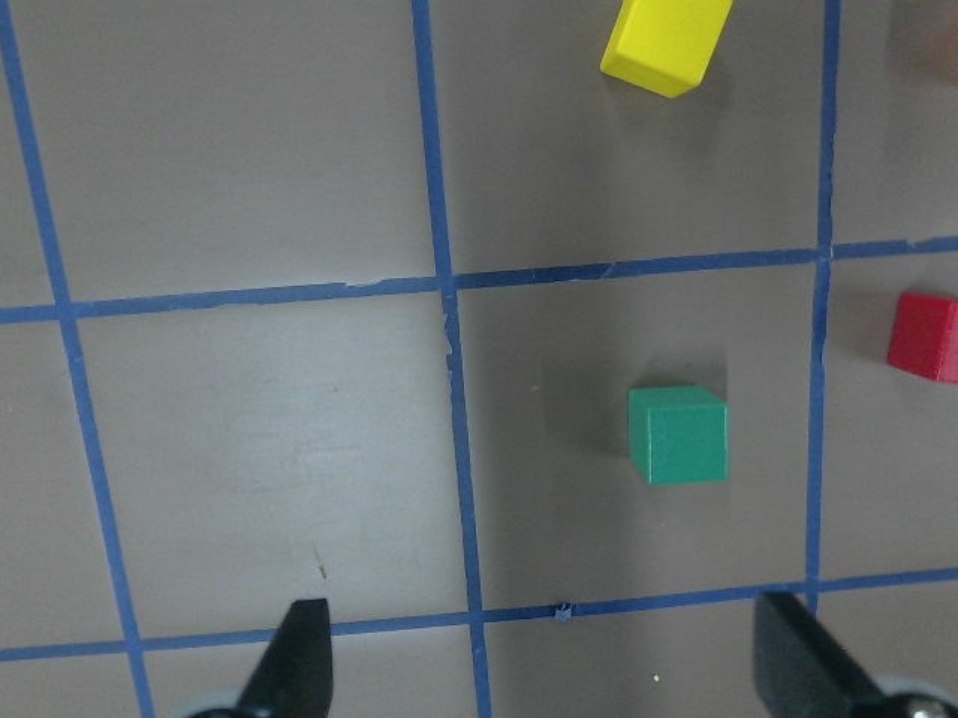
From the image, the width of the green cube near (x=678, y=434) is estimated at 6 cm.
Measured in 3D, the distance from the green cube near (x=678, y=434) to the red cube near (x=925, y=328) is 17 cm.
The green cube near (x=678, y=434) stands 5 cm high.
